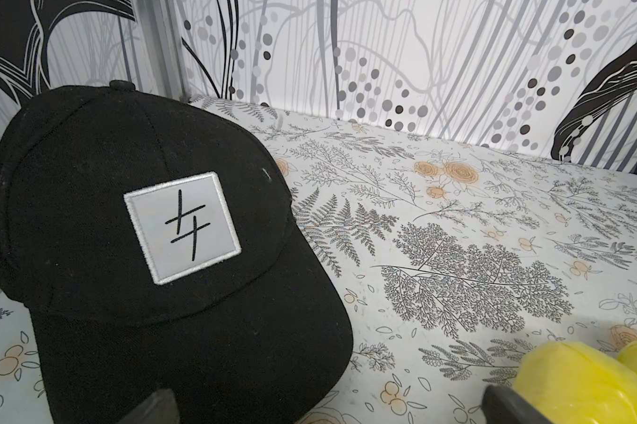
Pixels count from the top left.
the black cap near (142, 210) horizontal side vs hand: Left.
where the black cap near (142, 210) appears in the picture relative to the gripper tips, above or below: Above.
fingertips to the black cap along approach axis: 91 mm.
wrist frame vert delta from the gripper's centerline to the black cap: Up by 16 mm.
